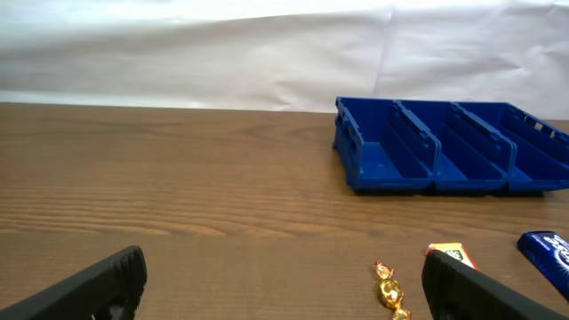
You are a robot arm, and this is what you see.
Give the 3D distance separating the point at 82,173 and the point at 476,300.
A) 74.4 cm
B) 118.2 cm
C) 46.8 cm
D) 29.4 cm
C
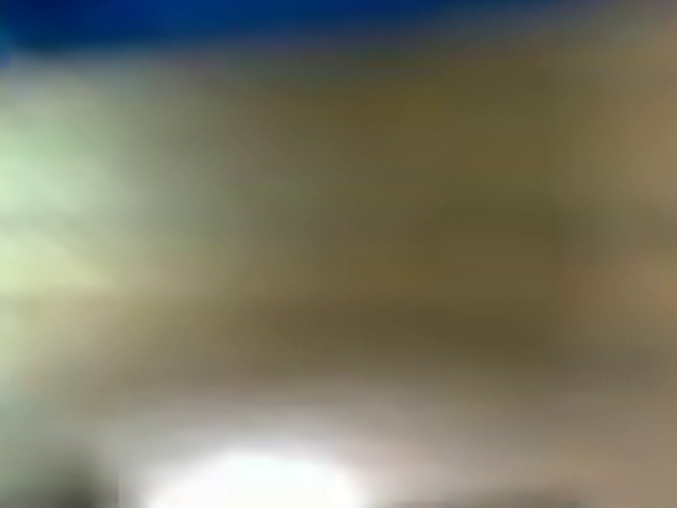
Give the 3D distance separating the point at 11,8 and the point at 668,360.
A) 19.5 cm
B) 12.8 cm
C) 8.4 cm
B
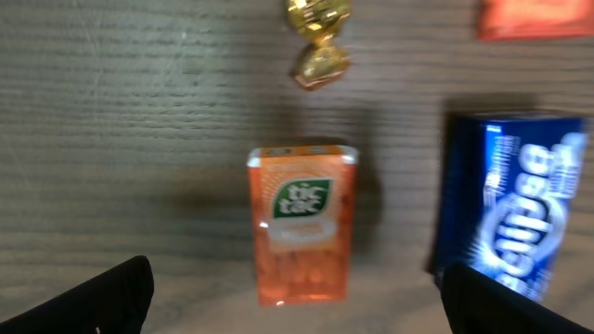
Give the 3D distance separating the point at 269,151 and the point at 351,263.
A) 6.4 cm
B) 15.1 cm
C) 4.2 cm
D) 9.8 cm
A
